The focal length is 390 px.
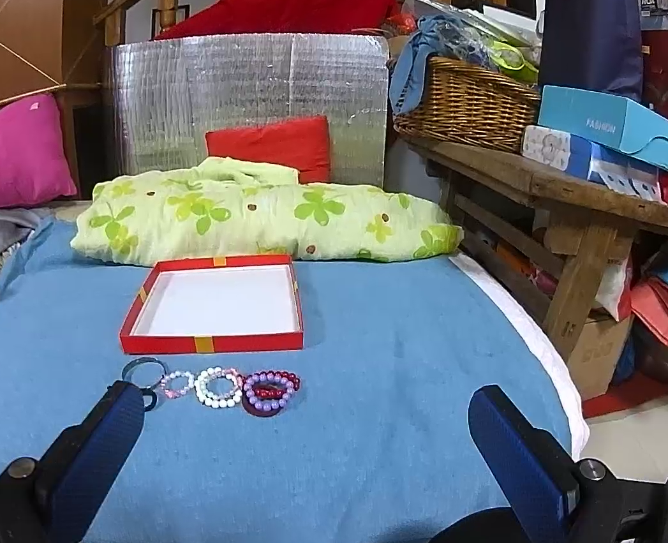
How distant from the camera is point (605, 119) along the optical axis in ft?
2.00

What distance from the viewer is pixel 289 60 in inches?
46.05

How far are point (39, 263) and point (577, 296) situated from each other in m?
1.22

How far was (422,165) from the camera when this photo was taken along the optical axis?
1.39 meters

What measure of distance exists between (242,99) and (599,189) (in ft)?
3.63

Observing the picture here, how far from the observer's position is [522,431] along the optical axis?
8.8 centimetres

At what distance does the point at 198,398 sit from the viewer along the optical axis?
17.34 inches

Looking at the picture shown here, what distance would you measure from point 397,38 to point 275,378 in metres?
0.94

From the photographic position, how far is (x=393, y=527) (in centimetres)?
35.8

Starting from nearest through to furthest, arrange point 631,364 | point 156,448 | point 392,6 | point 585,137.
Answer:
point 156,448 → point 585,137 → point 631,364 → point 392,6

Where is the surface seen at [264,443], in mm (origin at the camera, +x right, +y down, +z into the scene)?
(-74, 189, 396)

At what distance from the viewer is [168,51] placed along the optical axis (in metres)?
1.09

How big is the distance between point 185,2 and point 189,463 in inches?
185.17

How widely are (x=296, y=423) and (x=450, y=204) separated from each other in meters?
1.17

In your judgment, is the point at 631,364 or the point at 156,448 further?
the point at 631,364

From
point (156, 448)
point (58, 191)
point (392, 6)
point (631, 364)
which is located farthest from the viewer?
point (392, 6)

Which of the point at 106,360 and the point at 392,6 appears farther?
the point at 392,6

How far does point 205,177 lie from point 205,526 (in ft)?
3.02

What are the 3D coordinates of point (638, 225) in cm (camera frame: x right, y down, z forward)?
(68.0, -10.0, 67.4)

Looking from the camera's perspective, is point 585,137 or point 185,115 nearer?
point 585,137

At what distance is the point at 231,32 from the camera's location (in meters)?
1.11

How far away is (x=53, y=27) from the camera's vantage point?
825mm

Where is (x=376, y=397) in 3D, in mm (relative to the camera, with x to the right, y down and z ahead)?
(54, 154, 465)
